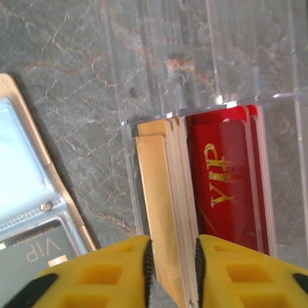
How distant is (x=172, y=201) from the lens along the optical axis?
110 millimetres

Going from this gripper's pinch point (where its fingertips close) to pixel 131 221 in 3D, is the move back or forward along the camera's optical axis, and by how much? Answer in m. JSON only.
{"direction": "forward", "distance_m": 0.072}

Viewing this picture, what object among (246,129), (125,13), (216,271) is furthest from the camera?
(125,13)

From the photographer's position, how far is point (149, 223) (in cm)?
14.5

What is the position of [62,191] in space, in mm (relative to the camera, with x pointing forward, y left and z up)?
(158, 56, -23)

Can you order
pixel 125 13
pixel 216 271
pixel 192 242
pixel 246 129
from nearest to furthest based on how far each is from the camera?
pixel 216 271 → pixel 246 129 → pixel 192 242 → pixel 125 13

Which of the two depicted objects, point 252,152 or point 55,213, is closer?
point 252,152

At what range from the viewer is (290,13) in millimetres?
157

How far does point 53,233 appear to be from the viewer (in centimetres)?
15.5

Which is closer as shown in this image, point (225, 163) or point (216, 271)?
point (216, 271)

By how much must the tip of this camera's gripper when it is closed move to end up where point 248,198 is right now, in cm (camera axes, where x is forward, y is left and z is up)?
(0.1, -2.9, 1.7)

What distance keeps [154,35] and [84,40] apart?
42mm

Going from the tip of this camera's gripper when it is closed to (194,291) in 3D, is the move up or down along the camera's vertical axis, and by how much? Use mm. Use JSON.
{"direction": "down", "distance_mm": 28}

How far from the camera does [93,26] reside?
0.15 metres

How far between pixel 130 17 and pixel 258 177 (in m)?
0.12

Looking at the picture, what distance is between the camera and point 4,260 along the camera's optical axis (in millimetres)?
154

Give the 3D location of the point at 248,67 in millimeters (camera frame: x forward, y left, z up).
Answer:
(160, -62, 57)

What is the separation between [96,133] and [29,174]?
4.5cm

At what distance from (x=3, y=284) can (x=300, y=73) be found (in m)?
0.23

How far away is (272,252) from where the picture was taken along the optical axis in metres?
0.09

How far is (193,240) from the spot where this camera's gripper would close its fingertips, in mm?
19

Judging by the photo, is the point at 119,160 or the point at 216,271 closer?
the point at 216,271

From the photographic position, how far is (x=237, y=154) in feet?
0.31

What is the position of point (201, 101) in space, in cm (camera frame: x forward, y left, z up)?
(16.0, -3.1, 3.4)

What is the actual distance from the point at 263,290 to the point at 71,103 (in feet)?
0.46

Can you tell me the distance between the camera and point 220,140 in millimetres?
102

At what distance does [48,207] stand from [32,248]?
0.03m
